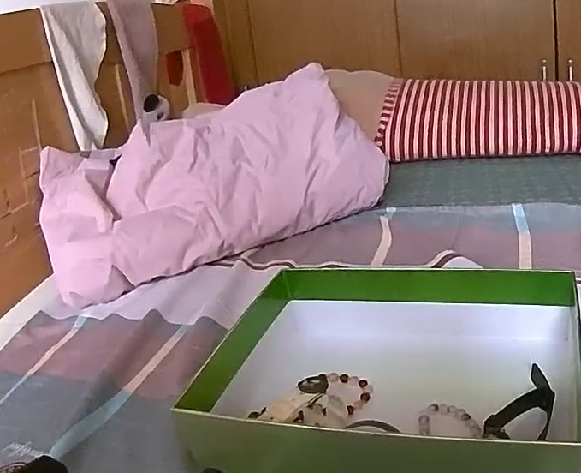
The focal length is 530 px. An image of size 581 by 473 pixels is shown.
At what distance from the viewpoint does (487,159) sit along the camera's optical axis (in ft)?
3.25

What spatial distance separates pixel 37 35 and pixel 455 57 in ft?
3.02

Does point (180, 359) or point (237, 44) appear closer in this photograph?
point (180, 359)

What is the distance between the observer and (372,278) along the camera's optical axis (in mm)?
471

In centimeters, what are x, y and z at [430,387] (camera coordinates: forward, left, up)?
(40.4, -11.2, -12.2)

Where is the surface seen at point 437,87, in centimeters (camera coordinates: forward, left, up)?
(107.1, -29.7, 32.5)

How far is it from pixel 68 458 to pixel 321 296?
11.11 inches

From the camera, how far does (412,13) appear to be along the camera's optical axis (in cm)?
118.3

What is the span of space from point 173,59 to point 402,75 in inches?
21.92

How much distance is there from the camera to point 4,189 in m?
0.73

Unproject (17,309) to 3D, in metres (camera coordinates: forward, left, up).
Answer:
(0.727, 0.426, -0.088)

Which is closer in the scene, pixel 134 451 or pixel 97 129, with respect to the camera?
pixel 134 451

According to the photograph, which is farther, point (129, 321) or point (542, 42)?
point (542, 42)

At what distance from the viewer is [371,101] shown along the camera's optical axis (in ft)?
3.52

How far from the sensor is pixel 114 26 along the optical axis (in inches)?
36.83

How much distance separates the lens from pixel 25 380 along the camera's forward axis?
577mm

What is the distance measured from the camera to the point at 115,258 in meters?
0.70

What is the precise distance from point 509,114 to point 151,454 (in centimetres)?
90.4

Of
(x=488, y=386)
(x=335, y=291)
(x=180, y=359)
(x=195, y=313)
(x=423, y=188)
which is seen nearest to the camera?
(x=488, y=386)

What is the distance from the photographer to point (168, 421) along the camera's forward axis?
1.461 ft

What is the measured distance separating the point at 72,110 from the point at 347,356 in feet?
2.21

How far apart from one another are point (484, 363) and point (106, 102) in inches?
33.16

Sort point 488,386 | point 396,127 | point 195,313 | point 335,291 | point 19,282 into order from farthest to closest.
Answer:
point 396,127, point 19,282, point 195,313, point 335,291, point 488,386
